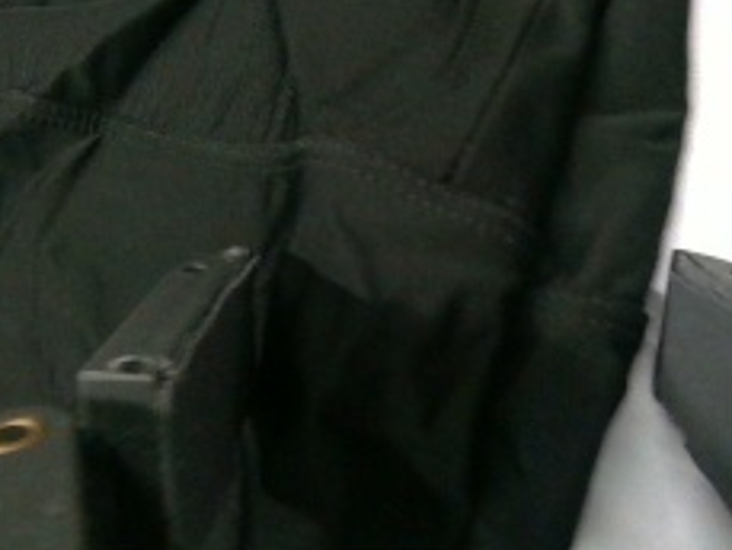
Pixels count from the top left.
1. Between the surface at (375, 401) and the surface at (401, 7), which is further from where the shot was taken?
My answer is the surface at (401, 7).
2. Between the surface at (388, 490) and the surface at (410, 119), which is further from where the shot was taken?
My answer is the surface at (410, 119).
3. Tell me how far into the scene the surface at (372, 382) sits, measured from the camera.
Looks like 0.100 m.
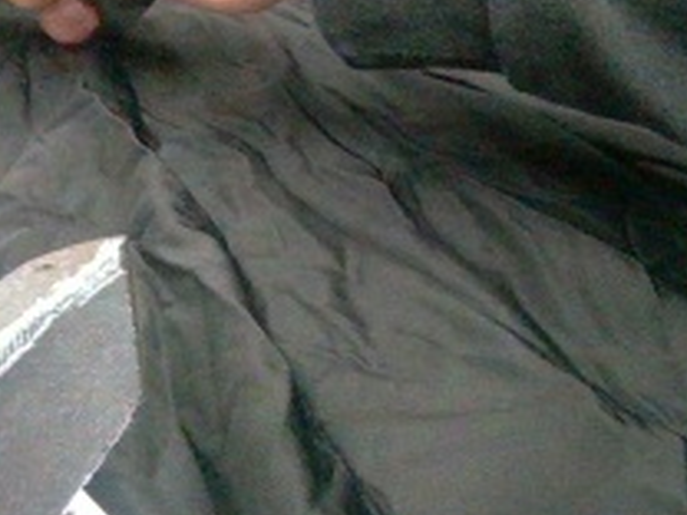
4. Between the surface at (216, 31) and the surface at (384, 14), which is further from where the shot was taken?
My answer is the surface at (216, 31).
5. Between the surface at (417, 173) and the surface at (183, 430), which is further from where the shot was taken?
My answer is the surface at (417, 173).
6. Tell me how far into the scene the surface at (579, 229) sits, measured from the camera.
Looks like 0.226 m.
